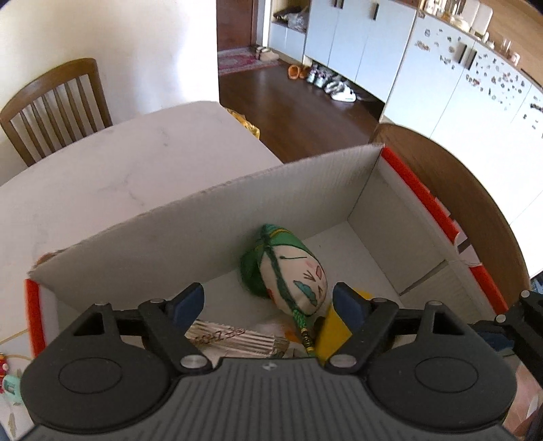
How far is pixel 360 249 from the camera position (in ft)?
0.83

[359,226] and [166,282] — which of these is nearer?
[166,282]

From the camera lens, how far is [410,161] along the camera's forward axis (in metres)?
0.38

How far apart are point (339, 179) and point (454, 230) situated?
9.9 cm

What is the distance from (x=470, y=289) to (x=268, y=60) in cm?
273.6

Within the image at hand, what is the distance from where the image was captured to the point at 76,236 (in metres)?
0.24

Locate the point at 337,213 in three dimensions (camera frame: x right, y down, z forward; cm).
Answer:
(6.8, -1.2, 24.6)

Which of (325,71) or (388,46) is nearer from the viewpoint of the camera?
(388,46)

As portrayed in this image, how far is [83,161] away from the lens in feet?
0.99

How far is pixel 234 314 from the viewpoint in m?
0.21

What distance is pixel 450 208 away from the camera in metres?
0.35

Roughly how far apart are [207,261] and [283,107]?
5.942 feet

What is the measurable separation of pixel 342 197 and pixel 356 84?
2048 millimetres

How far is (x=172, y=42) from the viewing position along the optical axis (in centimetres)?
78.8

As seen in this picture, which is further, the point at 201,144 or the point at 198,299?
the point at 201,144

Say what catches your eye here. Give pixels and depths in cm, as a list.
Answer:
- white table (101,176): 28.8 cm
- green-haired cloth doll (288,267): 16.9 cm
- white cardboard box (210,231): 17.0 cm
- silver foil packet (234,339): 14.1 cm
- yellow sponge (334,331): 14.9 cm

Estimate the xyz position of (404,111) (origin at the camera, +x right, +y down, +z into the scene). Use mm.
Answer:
(956, -812, 1484)

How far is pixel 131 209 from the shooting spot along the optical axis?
0.26 m
